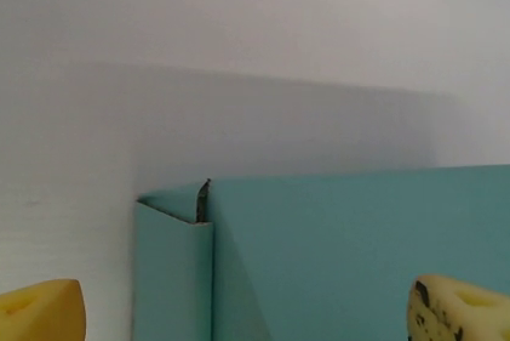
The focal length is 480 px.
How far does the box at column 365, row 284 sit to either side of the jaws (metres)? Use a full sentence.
The left/right displacement of the box at column 365, row 284 relative to the tool tip is 0.031 m right.
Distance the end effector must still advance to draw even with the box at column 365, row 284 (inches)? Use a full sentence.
Projected onto the approach axis, the distance from the fingertips to the box at column 365, row 284 comes to 1.0 in.
